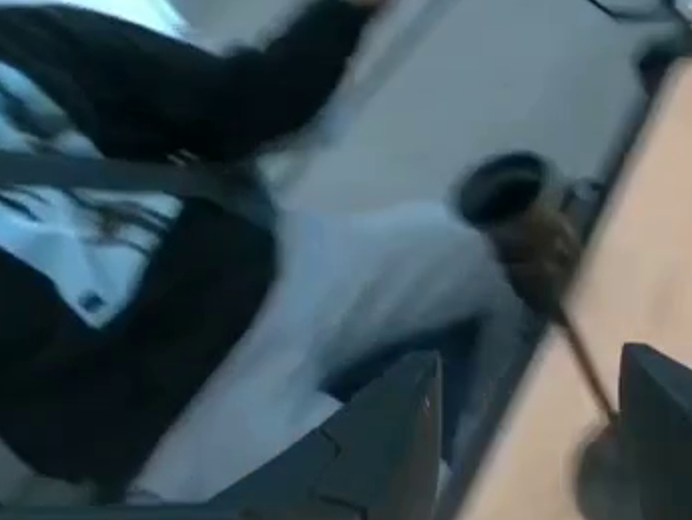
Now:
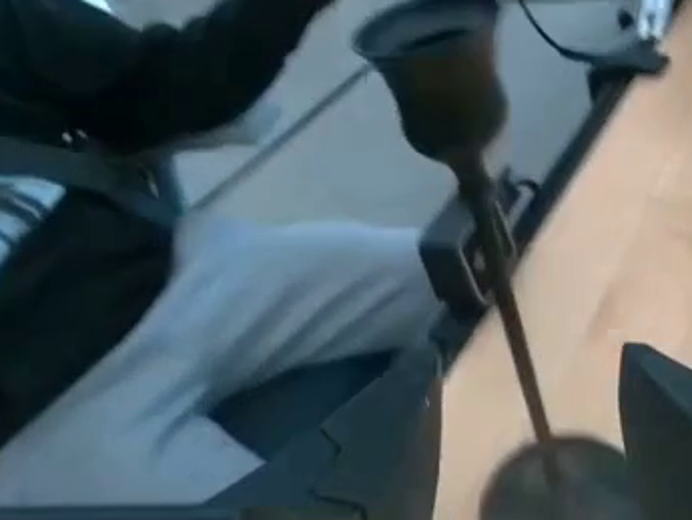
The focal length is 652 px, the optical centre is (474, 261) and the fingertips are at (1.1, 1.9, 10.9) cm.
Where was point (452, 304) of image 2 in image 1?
[528, 300]
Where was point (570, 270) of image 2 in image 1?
[630, 263]
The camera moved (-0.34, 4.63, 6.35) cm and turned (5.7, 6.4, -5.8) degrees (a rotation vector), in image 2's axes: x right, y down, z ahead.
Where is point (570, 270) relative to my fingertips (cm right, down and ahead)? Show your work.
Same point in image 1: (630, 263)
Lens distortion: small
With the camera's turn undone = (630, 263) rotated by (-5.7, -6.4, 5.8) degrees = (551, 339)
Parallax in y = 339 − 270 = 69 px
Pixels from centre = 339 − 261 = 78 px
Depth = (focal length × move down − pixels from centre × move ahead) ÷ parallax = (652 × 4.63 − 78 × 6.35) ÷ 69 = (3018.76 − 495.3) ÷ 69 = 2523.46 ÷ 69 = 36.6 cm
Right of the camera = (x − centre x) × depth ÷ focal length = (570 − 474) × 36.6 ÷ 652 = 5.4 cm
Down from the camera = (y − centre y) × depth ÷ focal length = (270 − 261) × 36.6 ÷ 652 = 0.5 cm
Offset = (right, down, depth) − fingertips = (5.4, 0.5, 36.6) − (1.1, 1.9, 10.9) = (4.3, -1.4, 25.7) cm
Would closing now pinch that exact spot? no
